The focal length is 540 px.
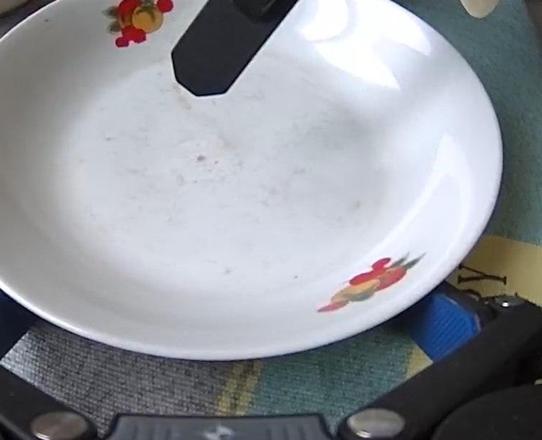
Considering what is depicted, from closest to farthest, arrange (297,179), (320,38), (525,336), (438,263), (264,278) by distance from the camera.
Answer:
1. (525,336)
2. (438,263)
3. (264,278)
4. (297,179)
5. (320,38)

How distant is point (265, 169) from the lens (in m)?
0.17

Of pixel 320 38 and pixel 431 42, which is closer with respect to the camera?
pixel 431 42

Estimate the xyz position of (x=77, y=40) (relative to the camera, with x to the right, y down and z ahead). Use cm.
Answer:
(-7.2, -6.6, 18.4)

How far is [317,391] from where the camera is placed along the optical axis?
0.14 metres

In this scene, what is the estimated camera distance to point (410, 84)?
17.9 cm

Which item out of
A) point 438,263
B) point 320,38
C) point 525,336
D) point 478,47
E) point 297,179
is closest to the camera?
point 525,336

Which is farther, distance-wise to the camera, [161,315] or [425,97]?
[425,97]

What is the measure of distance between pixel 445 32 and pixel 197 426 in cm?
24.1

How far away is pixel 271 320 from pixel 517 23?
22.9 centimetres

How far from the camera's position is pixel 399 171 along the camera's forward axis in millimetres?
169

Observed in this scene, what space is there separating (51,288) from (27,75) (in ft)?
0.29

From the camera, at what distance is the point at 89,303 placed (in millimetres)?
124

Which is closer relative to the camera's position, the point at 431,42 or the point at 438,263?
the point at 438,263

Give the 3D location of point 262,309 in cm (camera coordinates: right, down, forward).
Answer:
(-0.2, 2.3, 13.8)

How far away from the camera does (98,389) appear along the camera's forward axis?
136 millimetres

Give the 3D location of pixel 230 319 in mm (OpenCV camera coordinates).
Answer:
(-10, 25, 132)

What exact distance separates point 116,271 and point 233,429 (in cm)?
9.0

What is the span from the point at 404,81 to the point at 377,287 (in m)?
0.08

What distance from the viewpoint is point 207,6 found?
12.9cm

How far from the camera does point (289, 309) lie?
0.14 m

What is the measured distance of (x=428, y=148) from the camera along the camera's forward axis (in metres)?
0.17
